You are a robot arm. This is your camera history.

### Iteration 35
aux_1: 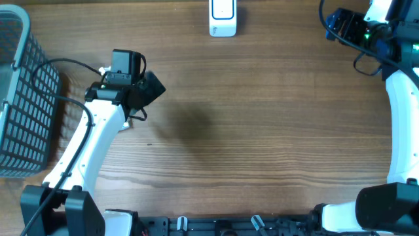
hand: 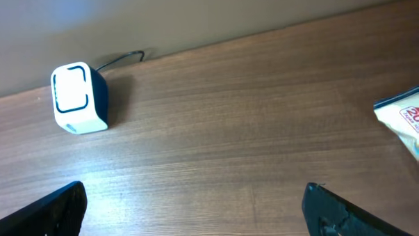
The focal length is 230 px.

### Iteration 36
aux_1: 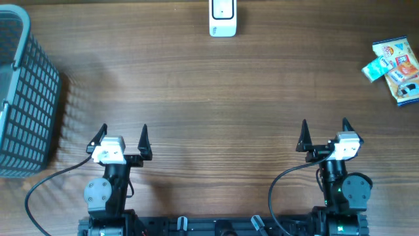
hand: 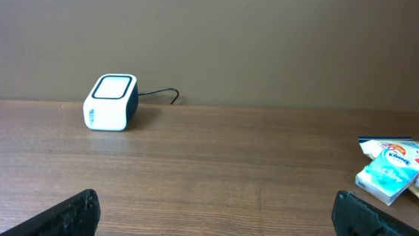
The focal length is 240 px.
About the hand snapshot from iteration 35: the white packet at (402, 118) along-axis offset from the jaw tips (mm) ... 207

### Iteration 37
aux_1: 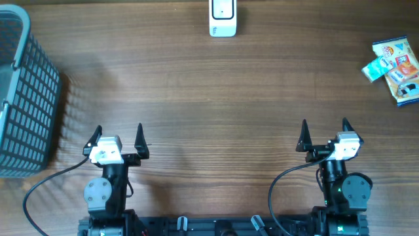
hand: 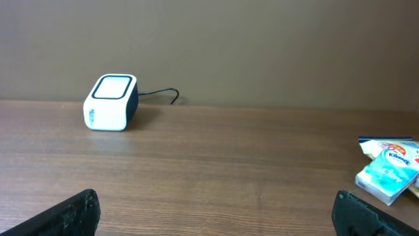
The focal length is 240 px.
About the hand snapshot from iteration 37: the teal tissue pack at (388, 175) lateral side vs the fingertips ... right
